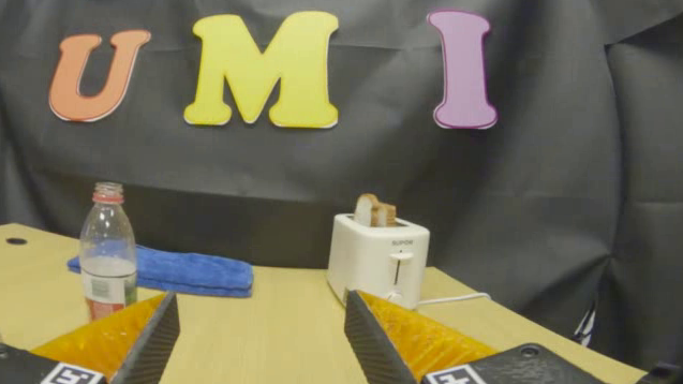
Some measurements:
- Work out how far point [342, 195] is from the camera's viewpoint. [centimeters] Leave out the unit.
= 73.8
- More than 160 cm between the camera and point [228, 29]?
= no
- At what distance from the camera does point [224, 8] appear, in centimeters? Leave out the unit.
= 73.2
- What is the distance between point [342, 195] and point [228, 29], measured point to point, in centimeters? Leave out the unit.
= 53.2
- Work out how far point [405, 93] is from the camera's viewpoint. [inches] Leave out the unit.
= 27.8
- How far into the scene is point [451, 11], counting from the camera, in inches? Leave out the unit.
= 26.6
